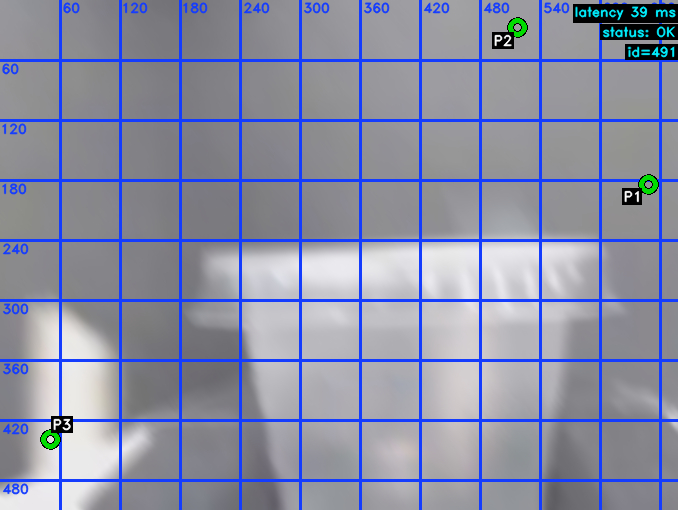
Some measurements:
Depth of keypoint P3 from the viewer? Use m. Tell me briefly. Around 0.291m.
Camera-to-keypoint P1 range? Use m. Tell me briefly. It's about 0.325m away.
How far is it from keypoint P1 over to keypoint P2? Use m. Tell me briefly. Roughly 0.060m in a straight line.
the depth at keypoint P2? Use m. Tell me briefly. Roughly 0.358m.
